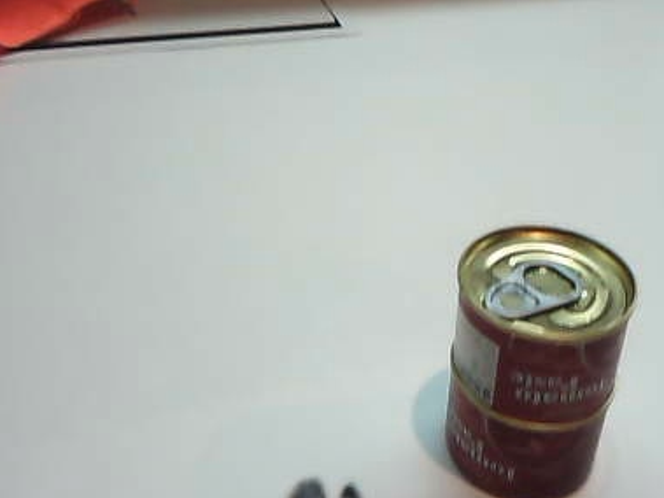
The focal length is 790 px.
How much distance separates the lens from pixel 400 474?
27.0 centimetres

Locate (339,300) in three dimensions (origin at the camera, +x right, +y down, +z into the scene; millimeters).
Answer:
(3, 22, 341)

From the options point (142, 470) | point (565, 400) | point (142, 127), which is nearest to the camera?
point (565, 400)

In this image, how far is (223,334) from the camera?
32.5 centimetres

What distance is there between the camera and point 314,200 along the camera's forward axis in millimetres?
402

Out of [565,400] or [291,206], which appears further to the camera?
[291,206]

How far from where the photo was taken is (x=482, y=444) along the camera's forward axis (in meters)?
0.254

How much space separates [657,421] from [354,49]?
351 mm

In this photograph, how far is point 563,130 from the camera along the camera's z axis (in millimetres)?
461

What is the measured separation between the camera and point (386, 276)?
0.353 metres

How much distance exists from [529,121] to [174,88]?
22.1 cm

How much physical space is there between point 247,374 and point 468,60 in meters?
0.319

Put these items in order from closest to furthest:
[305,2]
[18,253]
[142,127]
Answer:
1. [18,253]
2. [142,127]
3. [305,2]

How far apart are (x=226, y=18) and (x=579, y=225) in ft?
1.105

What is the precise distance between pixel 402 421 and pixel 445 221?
12.6 centimetres

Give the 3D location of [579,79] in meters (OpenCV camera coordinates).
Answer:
(0.166, -0.114, 0.518)

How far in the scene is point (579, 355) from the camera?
222 mm

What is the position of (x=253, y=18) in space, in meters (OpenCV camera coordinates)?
(-0.060, -0.174, 0.600)

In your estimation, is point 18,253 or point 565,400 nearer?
point 565,400

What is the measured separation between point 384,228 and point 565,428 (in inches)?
6.39

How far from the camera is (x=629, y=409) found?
290 millimetres

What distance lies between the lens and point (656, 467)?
27.0 cm
